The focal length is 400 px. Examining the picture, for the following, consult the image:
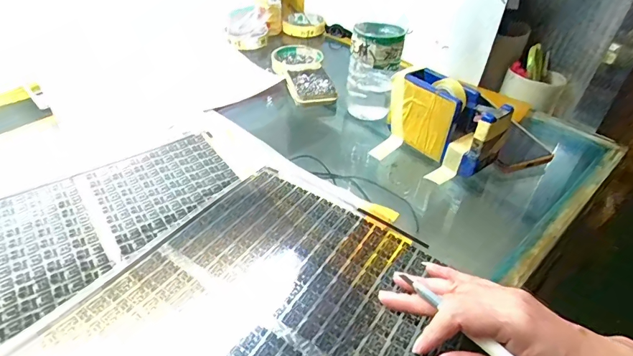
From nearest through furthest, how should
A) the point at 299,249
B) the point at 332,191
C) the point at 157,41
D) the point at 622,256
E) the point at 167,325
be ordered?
the point at 167,325 → the point at 299,249 → the point at 332,191 → the point at 622,256 → the point at 157,41

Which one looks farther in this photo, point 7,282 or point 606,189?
point 606,189

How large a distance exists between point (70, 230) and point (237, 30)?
511 mm

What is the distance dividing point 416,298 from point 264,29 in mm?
627

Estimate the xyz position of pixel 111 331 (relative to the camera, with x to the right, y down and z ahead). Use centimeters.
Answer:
(-14.3, 10.7, 28.0)

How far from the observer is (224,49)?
71.6 centimetres

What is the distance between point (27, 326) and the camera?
11.14 inches

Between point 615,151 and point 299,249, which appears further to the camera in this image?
point 615,151

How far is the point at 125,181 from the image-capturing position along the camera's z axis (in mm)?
415

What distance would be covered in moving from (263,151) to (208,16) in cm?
40.6

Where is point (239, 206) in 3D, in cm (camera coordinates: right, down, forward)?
(-7.4, 2.7, 38.6)

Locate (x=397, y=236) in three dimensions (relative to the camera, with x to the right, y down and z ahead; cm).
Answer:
(7.5, 5.5, 37.3)

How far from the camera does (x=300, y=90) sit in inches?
23.66

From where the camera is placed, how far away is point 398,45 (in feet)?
1.61

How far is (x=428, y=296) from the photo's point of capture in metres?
0.30

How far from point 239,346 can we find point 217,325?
0.077ft

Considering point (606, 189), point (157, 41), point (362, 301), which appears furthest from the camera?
point (157, 41)

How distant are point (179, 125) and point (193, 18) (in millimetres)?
335

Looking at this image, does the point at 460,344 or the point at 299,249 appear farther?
the point at 299,249

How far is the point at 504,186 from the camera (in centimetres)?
66.2

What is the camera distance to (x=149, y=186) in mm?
412

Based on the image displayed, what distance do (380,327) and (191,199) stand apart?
0.22 metres

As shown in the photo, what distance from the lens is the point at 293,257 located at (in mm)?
342
